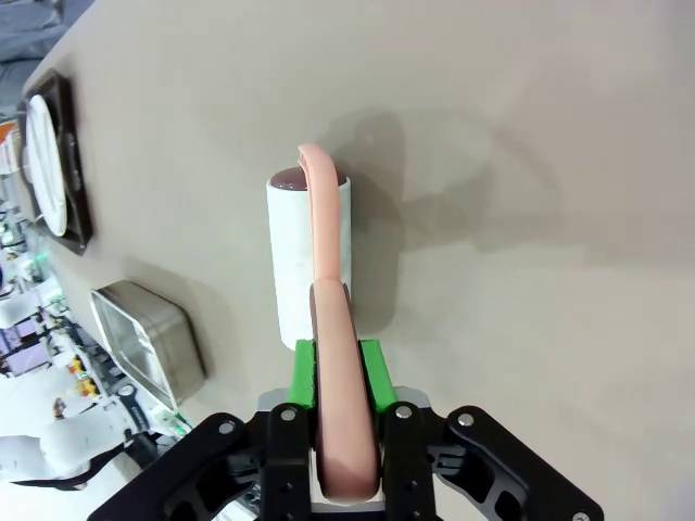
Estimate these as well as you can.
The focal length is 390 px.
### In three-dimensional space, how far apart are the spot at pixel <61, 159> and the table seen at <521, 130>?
57.5 centimeters.

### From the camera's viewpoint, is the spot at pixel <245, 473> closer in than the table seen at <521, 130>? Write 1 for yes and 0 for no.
1

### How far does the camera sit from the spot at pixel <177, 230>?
34.8 centimeters.

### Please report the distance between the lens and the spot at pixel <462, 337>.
21.9 centimeters.

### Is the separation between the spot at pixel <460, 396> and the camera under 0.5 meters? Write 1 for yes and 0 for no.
1

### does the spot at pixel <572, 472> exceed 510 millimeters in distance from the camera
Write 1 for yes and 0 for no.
0

